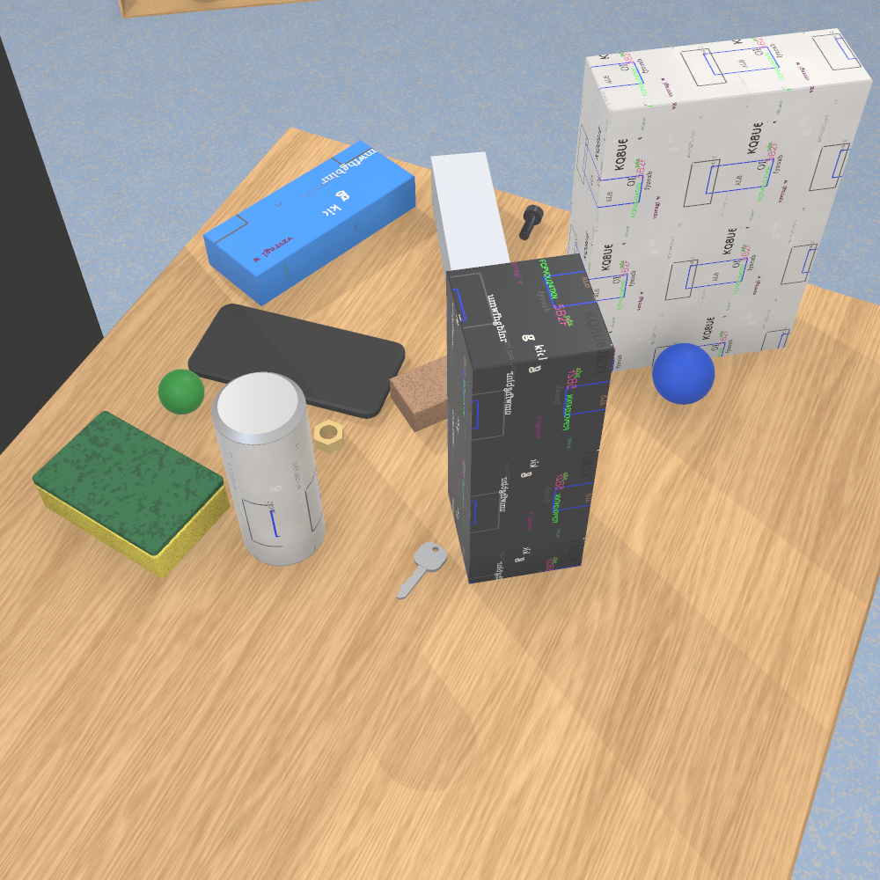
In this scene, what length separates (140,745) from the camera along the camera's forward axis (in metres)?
0.68

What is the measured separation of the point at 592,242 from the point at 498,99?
1925 millimetres

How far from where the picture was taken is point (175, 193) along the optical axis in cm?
239.3

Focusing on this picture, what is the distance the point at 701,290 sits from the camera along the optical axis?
0.80 meters

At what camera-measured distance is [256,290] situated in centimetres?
88.4

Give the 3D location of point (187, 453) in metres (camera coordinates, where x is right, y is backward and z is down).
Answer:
(-0.173, -0.810, 0.009)

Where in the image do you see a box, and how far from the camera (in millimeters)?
(310, 222), 905 millimeters

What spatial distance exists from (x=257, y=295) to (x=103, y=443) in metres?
0.18

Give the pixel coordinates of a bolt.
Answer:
(531, 220)

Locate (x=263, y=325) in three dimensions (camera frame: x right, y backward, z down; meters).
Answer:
(-0.130, -0.872, -0.085)

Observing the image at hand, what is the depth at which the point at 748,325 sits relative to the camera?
836 millimetres

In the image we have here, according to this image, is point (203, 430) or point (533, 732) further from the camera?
point (203, 430)

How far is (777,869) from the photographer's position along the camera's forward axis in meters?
0.63

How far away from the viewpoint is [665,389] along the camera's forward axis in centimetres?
81.0

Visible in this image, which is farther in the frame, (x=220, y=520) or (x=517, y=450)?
(x=220, y=520)

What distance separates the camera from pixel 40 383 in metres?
1.38

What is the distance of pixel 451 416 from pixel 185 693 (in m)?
0.23

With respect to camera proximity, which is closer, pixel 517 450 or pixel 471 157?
pixel 517 450

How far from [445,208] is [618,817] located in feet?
1.52
